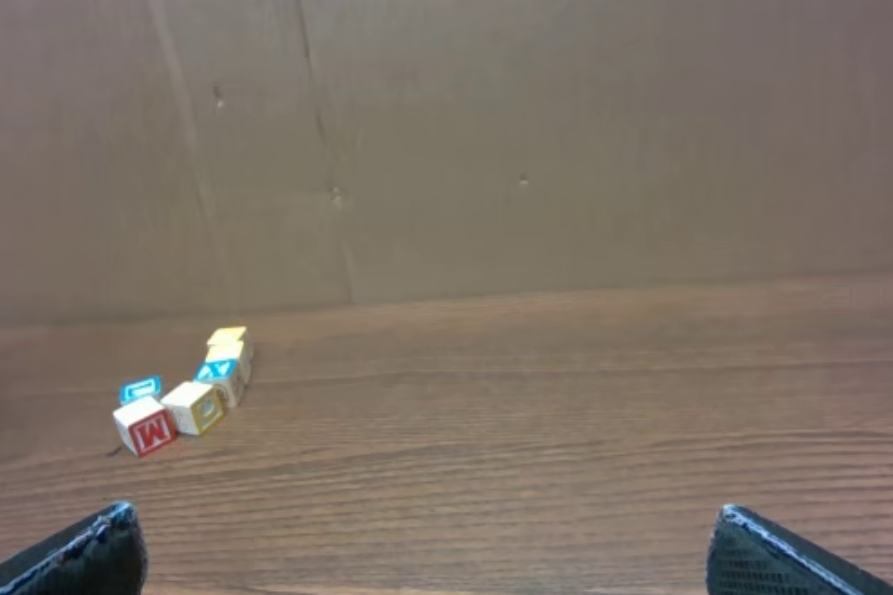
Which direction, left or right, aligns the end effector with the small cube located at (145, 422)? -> left
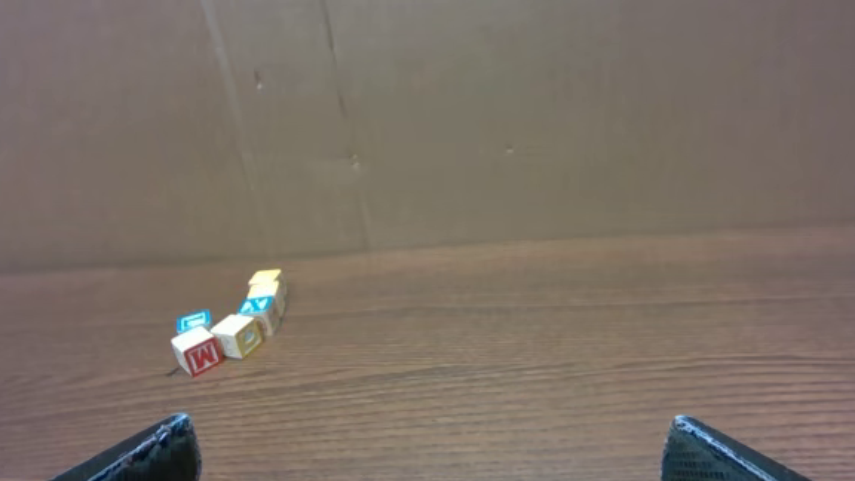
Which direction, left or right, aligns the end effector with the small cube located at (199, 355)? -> left
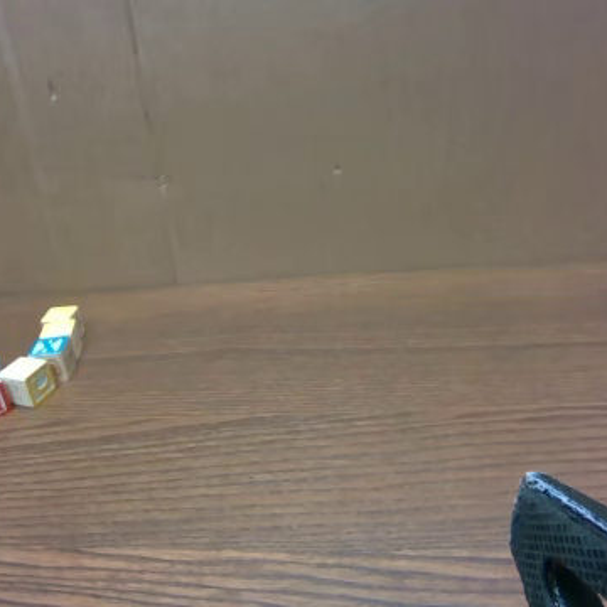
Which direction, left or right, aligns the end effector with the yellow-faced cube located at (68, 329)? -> left
